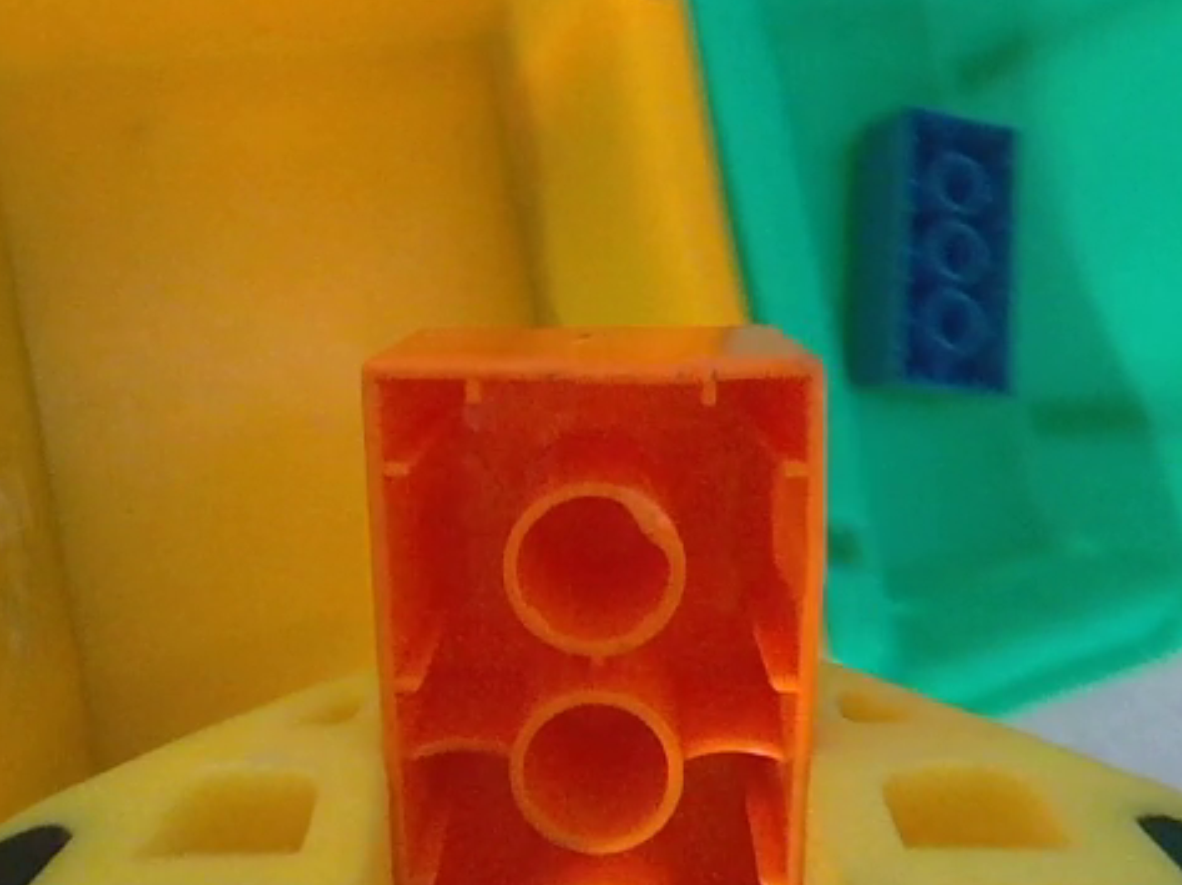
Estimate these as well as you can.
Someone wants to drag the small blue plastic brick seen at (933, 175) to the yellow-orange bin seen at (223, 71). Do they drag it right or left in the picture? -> left
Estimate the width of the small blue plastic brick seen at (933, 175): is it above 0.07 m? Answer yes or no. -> no
